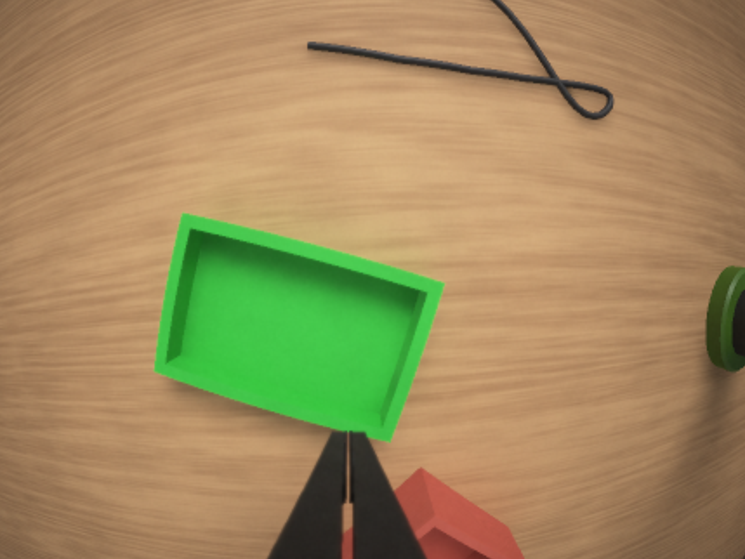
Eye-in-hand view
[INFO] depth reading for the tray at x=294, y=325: 18.9 cm
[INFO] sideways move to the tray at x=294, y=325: Left: 2.9 cm
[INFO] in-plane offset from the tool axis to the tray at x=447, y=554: Right: 7.3 cm, then down: 13.9 cm
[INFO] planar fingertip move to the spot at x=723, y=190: Right: 31.3 cm, then up: 14.8 cm
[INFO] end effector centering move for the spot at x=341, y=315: Left: 0.4 cm, then up: 3.7 cm
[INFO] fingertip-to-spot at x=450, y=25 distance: 23.3 cm
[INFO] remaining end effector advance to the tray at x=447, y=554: 6.5 cm
